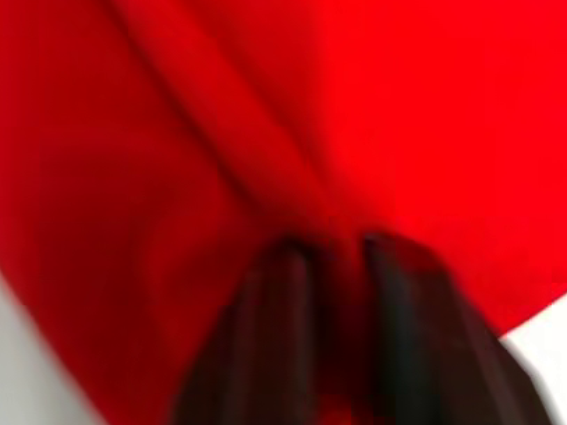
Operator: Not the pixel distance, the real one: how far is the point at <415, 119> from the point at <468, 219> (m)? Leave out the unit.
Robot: 0.021
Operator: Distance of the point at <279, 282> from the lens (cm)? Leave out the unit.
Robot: 7.3
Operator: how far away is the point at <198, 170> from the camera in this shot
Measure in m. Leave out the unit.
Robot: 0.094
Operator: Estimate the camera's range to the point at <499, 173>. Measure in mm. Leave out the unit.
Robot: 100
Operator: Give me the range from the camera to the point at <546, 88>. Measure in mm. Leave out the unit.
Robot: 103
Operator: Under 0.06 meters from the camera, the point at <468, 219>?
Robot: no
